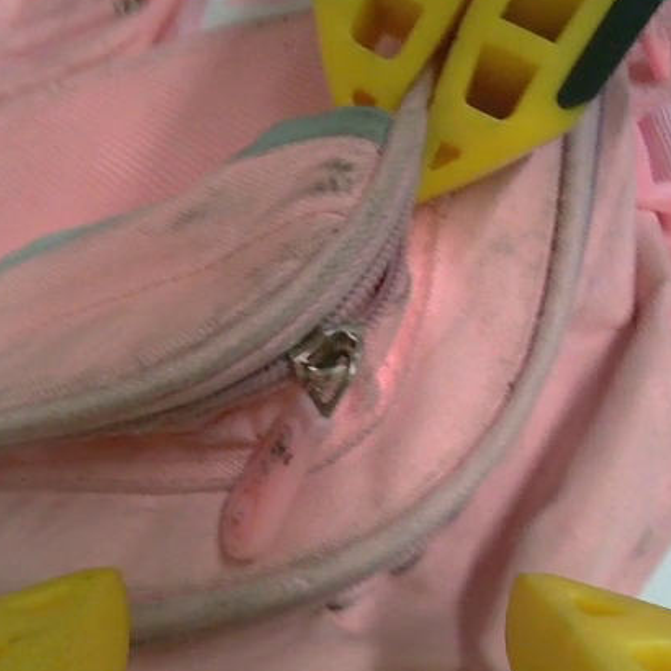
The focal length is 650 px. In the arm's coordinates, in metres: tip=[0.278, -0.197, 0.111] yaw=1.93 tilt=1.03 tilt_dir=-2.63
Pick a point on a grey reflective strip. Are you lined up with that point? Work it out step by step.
Grey reflective strip: at (359, 121)
Where the gripper would land if lowered straight down: (373, 657)
Gap right in the image ≈ 0.014 m, after correcting for the viewing angle (in raw pixels, the point is left of the landing spot)
Gap up in the image ≈ 0.077 m
Image right, in the arm's axes = (cos(yaw), sin(yaw)) = (cos(1.93), sin(1.93)) = (-0.352, 0.936)
Image up, in the arm's axes = (-sin(yaw), cos(yaw)) = (-0.936, -0.352)
Move = gap right × image right + gap up × image up = 0.014 × (-0.352, 0.936) + 0.077 × (-0.936, -0.352) = (-0.077, -0.014) m
Target = tip + move = (0.278, -0.197) + (-0.077, -0.014) = (0.201, -0.211) m
Length of the move = √((-0.077)² + (-0.014)²) = 0.078 m
Lined up (within 0.02 m)? 0.078 ≥ 0.02, so no
